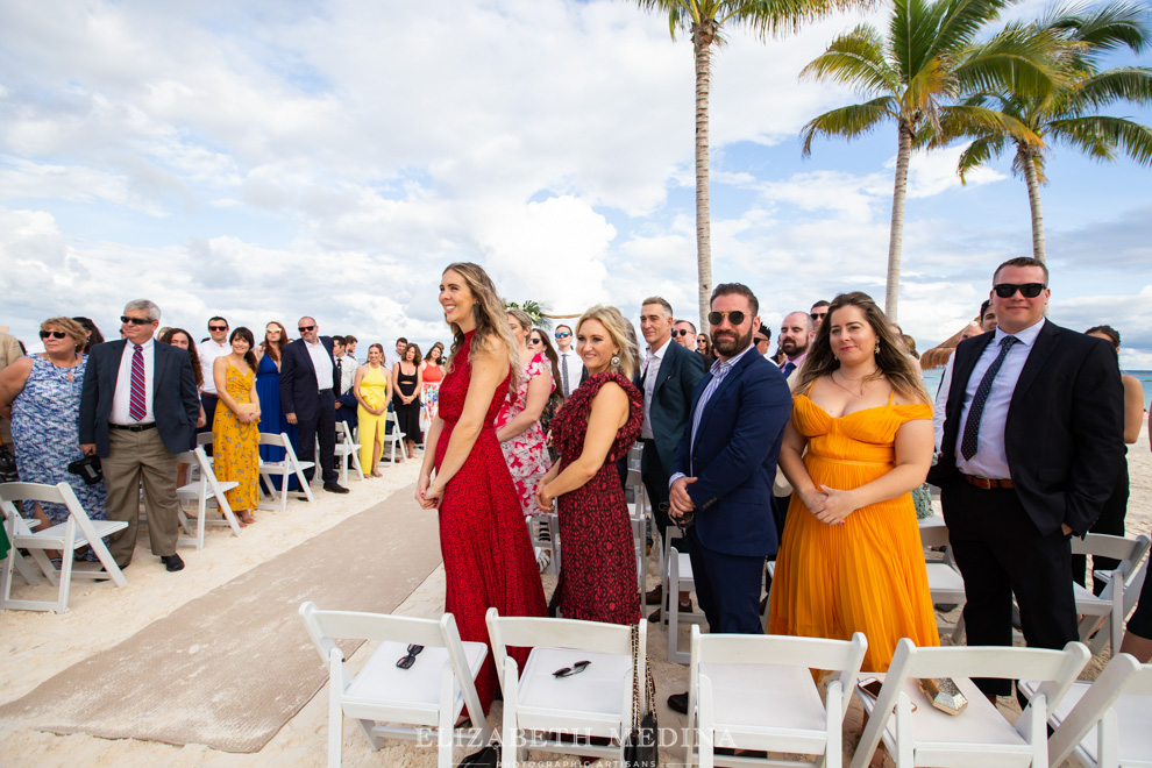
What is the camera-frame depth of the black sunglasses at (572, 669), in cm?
210.9
